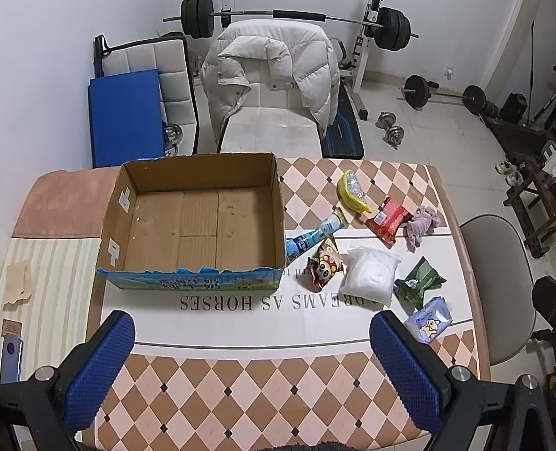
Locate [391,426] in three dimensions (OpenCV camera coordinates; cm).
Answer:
(22.7, 37.9, 41.4)

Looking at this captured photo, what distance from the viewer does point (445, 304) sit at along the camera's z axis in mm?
506

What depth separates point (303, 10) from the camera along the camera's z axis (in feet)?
5.484

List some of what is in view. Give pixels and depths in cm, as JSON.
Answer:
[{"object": "box", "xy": [193, 229], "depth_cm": 58.2}, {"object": "white puffer jacket", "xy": [272, 66], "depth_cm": 107.9}, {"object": "white padded seat", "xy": [165, 66], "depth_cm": 95.3}, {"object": "blue mat", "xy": [125, 117], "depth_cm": 93.4}, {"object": "tabletop", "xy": [249, 402], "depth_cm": 43.0}, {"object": "tube", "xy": [311, 236], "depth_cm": 57.7}]

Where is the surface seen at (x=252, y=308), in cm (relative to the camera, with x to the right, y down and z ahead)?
(-4.7, 15.5, 52.0)

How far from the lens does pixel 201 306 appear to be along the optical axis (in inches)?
20.18

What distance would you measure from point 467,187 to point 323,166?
62.60 inches

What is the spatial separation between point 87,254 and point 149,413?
36.9 cm

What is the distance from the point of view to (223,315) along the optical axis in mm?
507

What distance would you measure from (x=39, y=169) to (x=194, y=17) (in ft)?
4.197

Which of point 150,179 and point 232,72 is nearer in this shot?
point 150,179

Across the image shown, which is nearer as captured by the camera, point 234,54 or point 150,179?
point 150,179

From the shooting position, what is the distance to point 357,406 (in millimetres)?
436

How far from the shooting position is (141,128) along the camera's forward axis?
3.157 feet

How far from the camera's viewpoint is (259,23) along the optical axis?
3.161 ft

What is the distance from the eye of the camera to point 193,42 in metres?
1.696

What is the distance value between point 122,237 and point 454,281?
2.449 feet

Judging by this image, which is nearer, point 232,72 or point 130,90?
point 130,90
